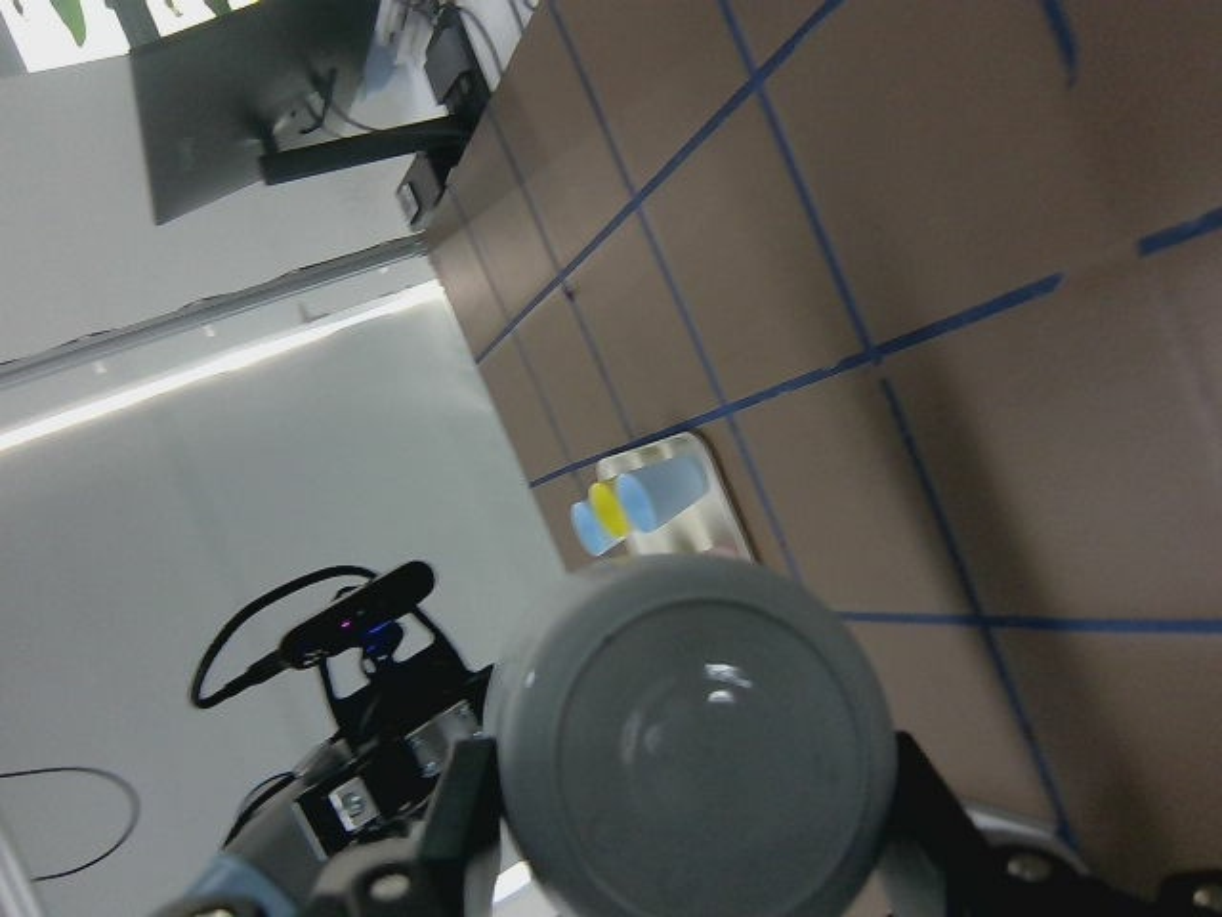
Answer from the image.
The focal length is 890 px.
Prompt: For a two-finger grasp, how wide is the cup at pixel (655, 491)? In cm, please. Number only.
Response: 5

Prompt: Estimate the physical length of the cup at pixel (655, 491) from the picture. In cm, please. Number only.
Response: 9

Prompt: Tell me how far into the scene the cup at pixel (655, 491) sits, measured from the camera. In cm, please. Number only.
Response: 89

